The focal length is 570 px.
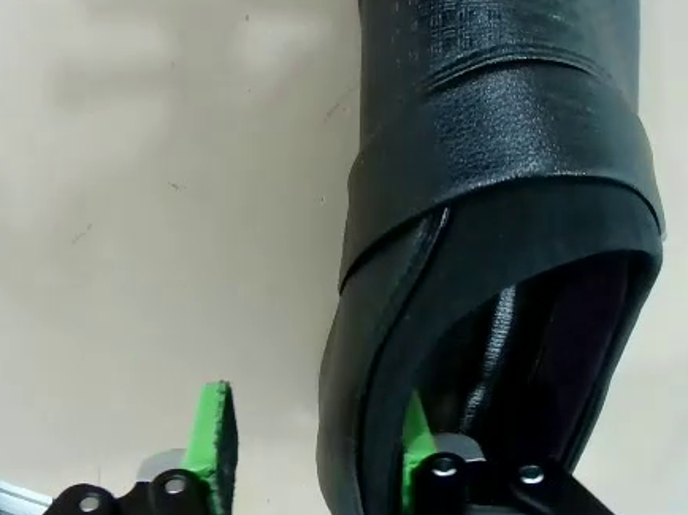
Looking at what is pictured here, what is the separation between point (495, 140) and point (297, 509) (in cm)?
20.1

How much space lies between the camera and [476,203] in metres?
0.091

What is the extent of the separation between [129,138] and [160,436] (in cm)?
11.8

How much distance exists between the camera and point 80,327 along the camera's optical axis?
18.6cm

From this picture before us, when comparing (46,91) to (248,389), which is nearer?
(46,91)

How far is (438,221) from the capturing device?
9.3 centimetres

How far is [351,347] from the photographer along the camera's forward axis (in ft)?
0.344

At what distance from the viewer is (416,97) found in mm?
106

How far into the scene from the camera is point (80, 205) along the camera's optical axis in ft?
0.554

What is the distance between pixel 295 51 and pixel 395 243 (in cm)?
8.8

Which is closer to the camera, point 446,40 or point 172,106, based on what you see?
point 446,40

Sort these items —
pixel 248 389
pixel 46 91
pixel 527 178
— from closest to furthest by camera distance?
pixel 527 178, pixel 46 91, pixel 248 389

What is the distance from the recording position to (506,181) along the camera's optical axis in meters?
0.092

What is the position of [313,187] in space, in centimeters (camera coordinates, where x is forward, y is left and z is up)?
(17.9, 1.0, 2.2)

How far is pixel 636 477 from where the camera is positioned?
27.2 centimetres

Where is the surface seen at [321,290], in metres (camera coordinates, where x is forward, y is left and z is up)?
(0.194, 0.008, -0.011)

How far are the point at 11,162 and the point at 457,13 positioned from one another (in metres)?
0.140

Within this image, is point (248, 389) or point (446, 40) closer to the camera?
point (446, 40)

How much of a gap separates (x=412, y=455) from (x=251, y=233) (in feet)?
0.323

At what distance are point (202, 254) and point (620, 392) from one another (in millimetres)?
196

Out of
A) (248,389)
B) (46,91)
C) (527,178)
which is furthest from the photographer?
(248,389)

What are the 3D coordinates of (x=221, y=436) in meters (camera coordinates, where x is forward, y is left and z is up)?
(0.119, 0.027, -0.039)

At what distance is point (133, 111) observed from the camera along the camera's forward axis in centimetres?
16.0
